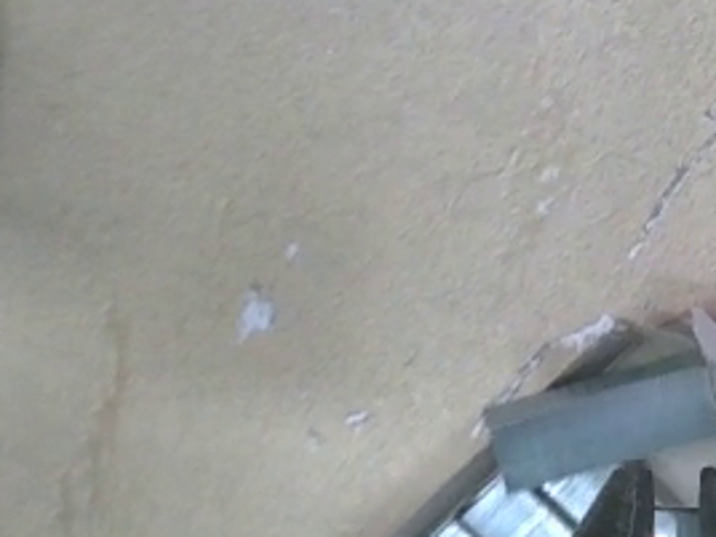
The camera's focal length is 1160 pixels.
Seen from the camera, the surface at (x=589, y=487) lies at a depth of 17.5 cm.
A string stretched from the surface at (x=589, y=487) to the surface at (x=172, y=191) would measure 8.0 cm.
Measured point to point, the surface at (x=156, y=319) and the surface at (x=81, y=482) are 3.4 cm apart.
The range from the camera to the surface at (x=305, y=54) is 18.6 cm.
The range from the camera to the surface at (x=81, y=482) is 21.5 cm.
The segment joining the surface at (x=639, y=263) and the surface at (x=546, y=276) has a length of 1.5 cm.
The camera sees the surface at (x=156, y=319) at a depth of 20.4 cm.
